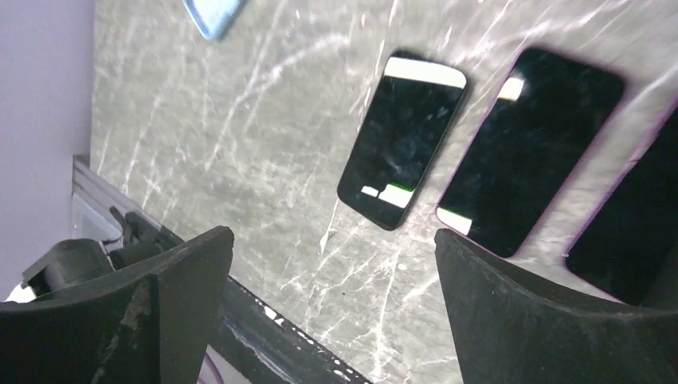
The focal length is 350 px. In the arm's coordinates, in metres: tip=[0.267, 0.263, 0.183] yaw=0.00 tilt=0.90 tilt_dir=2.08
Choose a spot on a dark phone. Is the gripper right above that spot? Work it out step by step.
Dark phone: at (622, 251)
Going straight down, the gripper lands at: (442, 194)
Error right in the image ≈ 0.120 m
Error up in the image ≈ -0.030 m
Image right, in the arm's axes = (cos(yaw), sin(yaw)) = (cos(0.00), sin(0.00)) = (1.000, 0.000)
Image up, in the arm's axes = (-sin(yaw), cos(yaw)) = (0.000, 1.000)
Move = error right · image right + error up · image up = 0.120 · (1.000, 0.000) + (-0.030) · (0.000, 1.000) = (0.120, -0.030) m
New position = tip + move = (0.267, 0.263) + (0.120, -0.030) = (0.387, 0.233) m
Length of the move = √(0.120² + (-0.030)²) = 0.124 m
Lined up (within 0.02 m)? 0.124 ≥ 0.02, so no
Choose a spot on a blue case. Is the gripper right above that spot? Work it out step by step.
Blue case: at (220, 18)
Going straight down, the gripper lands at: (442, 194)
Error right in the image ≈ -0.257 m
Error up in the image ≈ 0.185 m
Image right, in the arm's axes = (cos(yaw), sin(yaw)) = (cos(0.00), sin(0.00)) = (1.000, 0.000)
Image up, in the arm's axes = (-sin(yaw), cos(yaw)) = (0.000, 1.000)
Move = error right · image right + error up · image up = -0.257 · (1.000, 0.000) + 0.185 · (0.000, 1.000) = (-0.257, 0.185) m
New position = tip + move = (0.267, 0.263) + (-0.257, 0.185) = (0.010, 0.448) m
Length of the move = √((-0.257)² + 0.185²) = 0.317 m
Lined up (within 0.02 m)? 0.317 ≥ 0.02, so no
